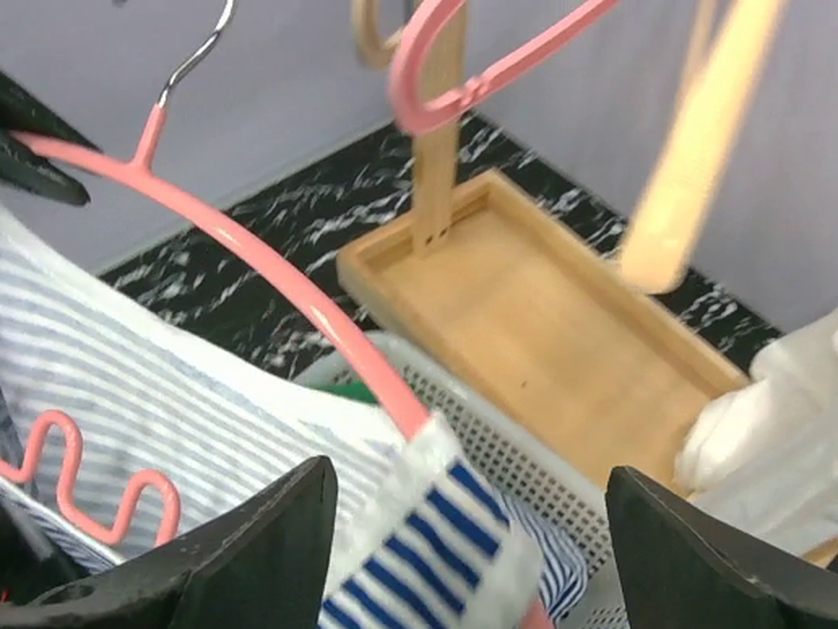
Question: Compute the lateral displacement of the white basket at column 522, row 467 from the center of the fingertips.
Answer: Right: 46 millimeters.

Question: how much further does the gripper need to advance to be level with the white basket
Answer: 230 millimeters.

